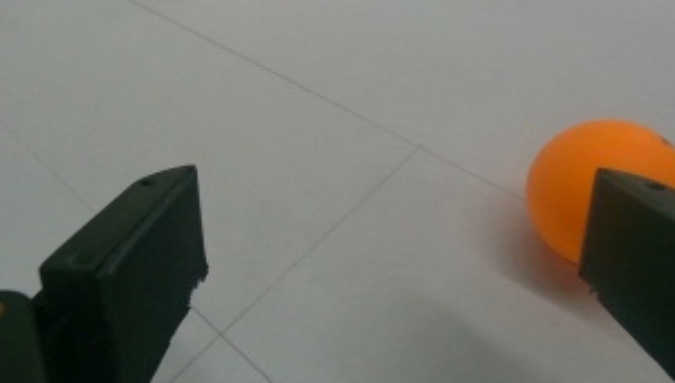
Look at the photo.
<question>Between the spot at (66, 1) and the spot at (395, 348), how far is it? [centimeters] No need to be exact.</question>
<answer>Around 26cm.</answer>
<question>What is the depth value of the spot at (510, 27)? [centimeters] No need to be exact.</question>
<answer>Looks like 23cm.</answer>
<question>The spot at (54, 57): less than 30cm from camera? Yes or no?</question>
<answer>yes</answer>
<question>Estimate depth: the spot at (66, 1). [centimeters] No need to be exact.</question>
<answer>27cm, roughly.</answer>
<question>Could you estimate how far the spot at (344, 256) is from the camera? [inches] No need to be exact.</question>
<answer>6in from the camera.</answer>
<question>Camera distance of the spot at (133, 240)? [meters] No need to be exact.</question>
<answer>Maybe 0.07m.</answer>
